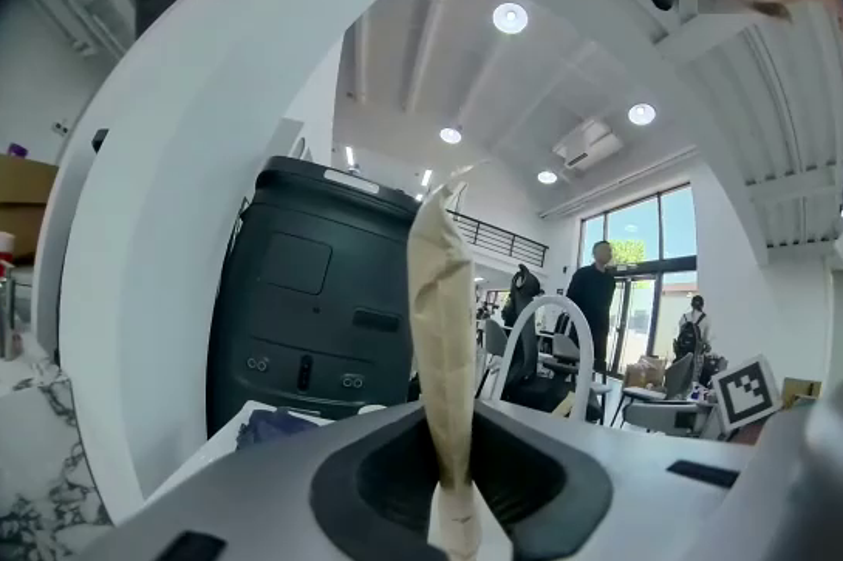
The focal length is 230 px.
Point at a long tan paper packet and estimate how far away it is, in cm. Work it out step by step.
Pixel: (440, 263)
Edges: (421, 386), (474, 385)
Size in pixels = sqrt((474 - 421)^2 + (386 - 385)^2) = 53 px
True size ≈ 1.9 cm
Depth = focal length * true size / size in pixels = 230 * 1.9 / 53 = 8.2 cm
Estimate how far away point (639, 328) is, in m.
4.21
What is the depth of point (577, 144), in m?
4.19
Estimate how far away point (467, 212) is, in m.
6.21
